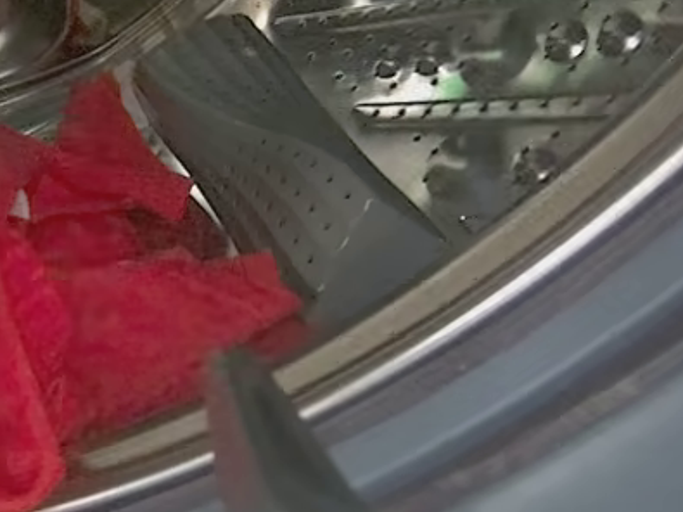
Question: distance the spot at (x=21, y=443) and the spot at (x=638, y=180)
[centimeters] Number only.
Answer: 14.5

Question: I need to know if the spot at (x=49, y=4) is closer than 90 cm to the camera.
Answer: yes

Question: what is distance between the spot at (x=263, y=87) and the spot at (x=543, y=467)
[centimeters] Number only.
Answer: 24.4

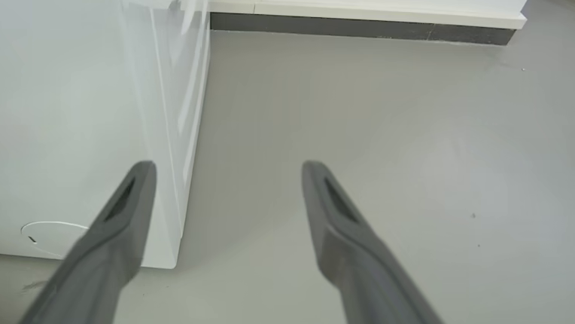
Question: distance the spot at (x=90, y=44) and the spot at (x=483, y=301)
[centimeters] Number only.
Answer: 55.6

Question: I need to know if the spot at (x=544, y=266) is closer than 100 cm to the camera.
Answer: yes

Question: what is distance between the spot at (x=535, y=41) and the spot at (x=544, y=266)
[centimeters] Number only.
Answer: 61.3

